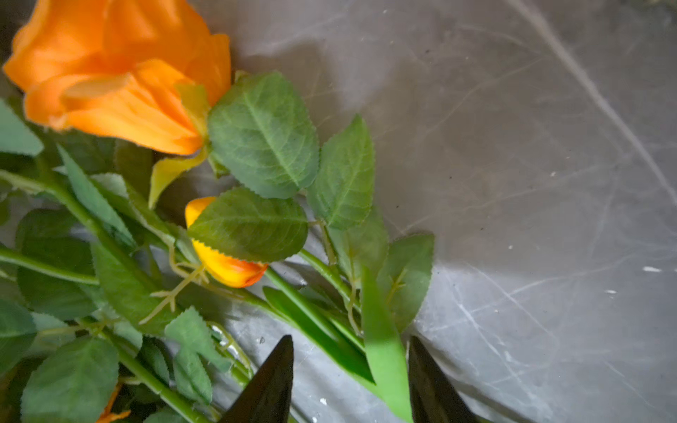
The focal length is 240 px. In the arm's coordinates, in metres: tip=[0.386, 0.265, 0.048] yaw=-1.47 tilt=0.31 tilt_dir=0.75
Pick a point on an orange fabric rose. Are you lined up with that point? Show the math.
Orange fabric rose: at (99, 60)
Spot straight below the gripper: (358, 305)
Offset right in the image ≈ -0.076 m
Offset up in the image ≈ 0.096 m
Image right, in the arm's axes = (cos(yaw), sin(yaw)) = (cos(-1.47), sin(-1.47)) = (0.101, -0.995)
Image up, in the arm's axes = (-sin(yaw), cos(yaw)) = (0.995, 0.101)
Move = offset right × image right + offset up × image up = -0.076 × (0.101, -0.995) + 0.096 × (0.995, 0.101) = (0.088, 0.085) m
Goal = tip + move = (0.386, 0.265) + (0.088, 0.085) = (0.474, 0.350) m
Length of the move = √(0.088² + 0.085²) = 0.122 m
Lined up (within 0.02 m)? 0.122 ≥ 0.02, so no
